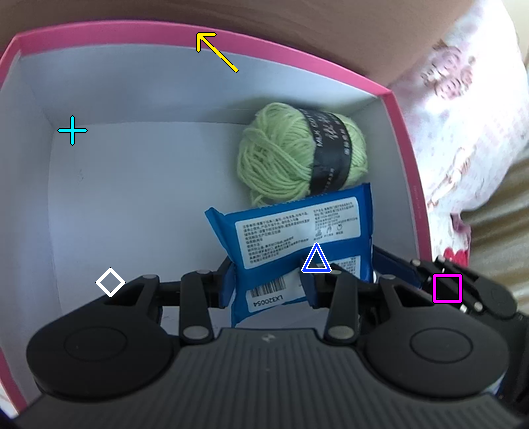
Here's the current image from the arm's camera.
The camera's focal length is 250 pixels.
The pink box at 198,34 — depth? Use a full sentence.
From where the picture was taken, the pink box at 198,34 is about 0.102m away.
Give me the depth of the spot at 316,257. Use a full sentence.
Seen from the camera, the spot at 316,257 lies at a depth of 0.156m.
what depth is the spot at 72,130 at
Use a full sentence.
The depth at the spot at 72,130 is 0.145m.
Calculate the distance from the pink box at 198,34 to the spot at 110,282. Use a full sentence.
The pink box at 198,34 and the spot at 110,282 are 0.170m apart.
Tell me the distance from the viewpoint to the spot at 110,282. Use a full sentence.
From the lens, the spot at 110,282 is about 0.146m away.
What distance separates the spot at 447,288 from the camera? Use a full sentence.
Seen from the camera, the spot at 447,288 lies at a depth of 0.131m.
